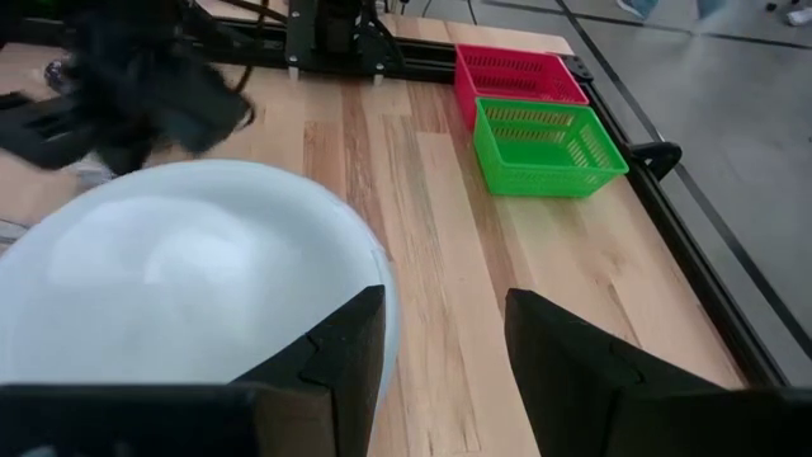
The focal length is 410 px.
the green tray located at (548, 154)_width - 161 mm
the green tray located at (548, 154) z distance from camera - 529 mm
